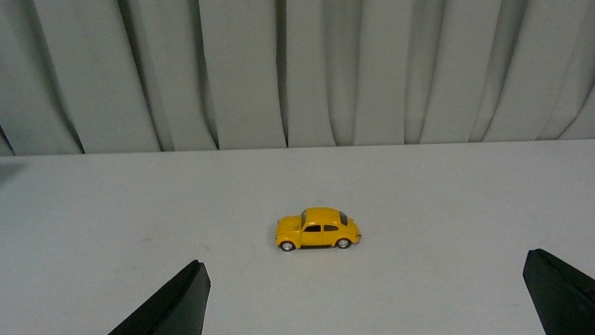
what sideways move puts the gripper in line with the toy seen at (318, 228)?
left: 8 mm
How far does the TCP still need to travel forward to reach the level of the toy seen at (318, 228)?
A: 1403 mm
B: 648 mm
C: 299 mm
C: 299 mm
